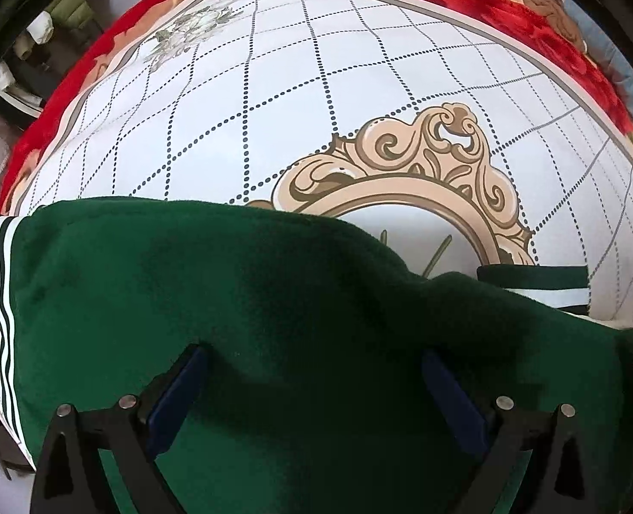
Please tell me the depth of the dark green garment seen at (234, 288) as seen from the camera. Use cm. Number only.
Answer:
11
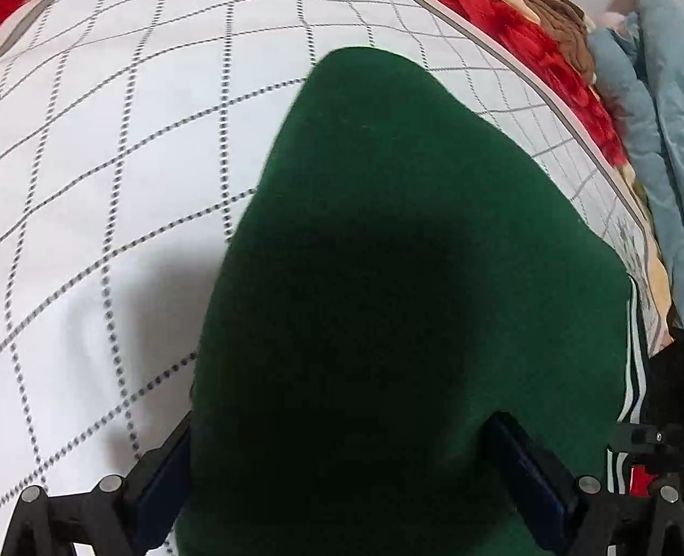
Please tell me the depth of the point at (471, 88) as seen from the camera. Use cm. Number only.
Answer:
25
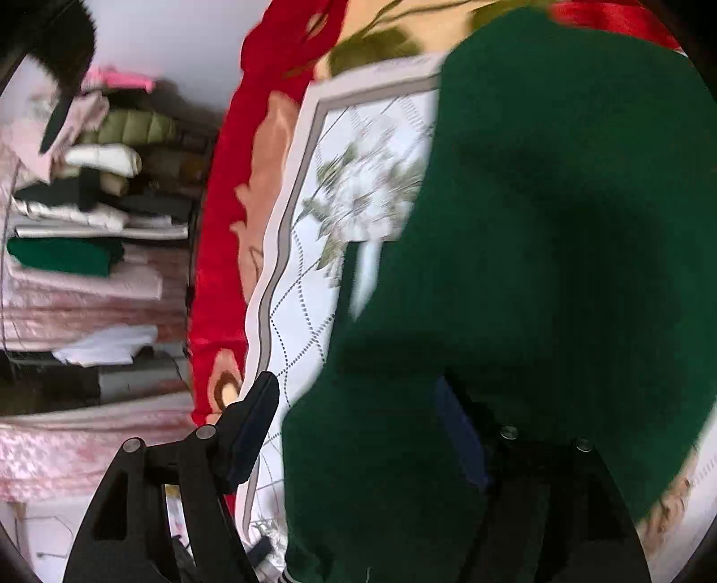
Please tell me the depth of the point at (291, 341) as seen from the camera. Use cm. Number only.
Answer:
27
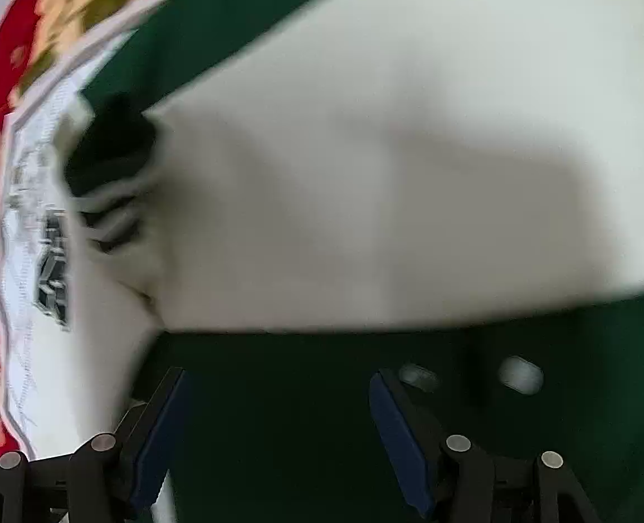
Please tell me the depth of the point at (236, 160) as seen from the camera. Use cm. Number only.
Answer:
19
